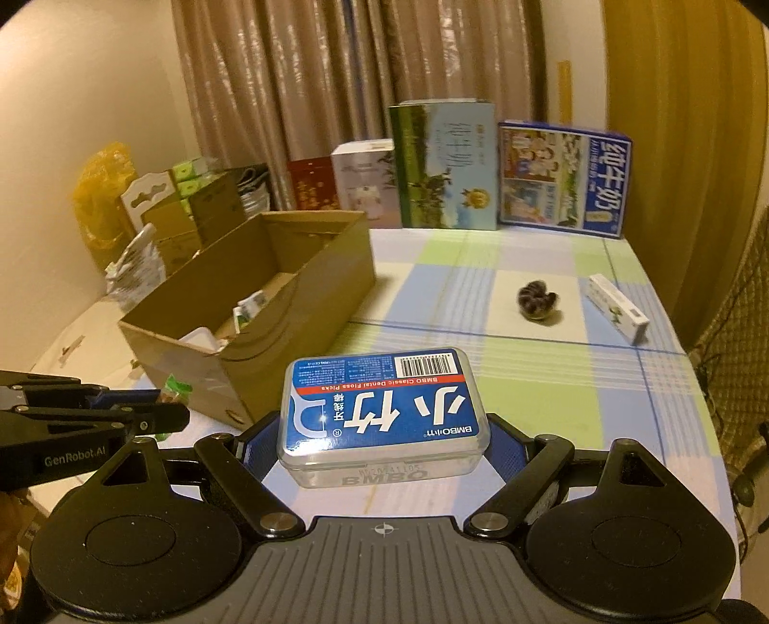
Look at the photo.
object length the container @ [399, 416] ... 74 mm
further back: the container @ [399, 416] or the white carton @ [618, 308] ... the white carton
straight-line distance the container @ [399, 416] to the white carton @ [618, 308] ... 455 mm
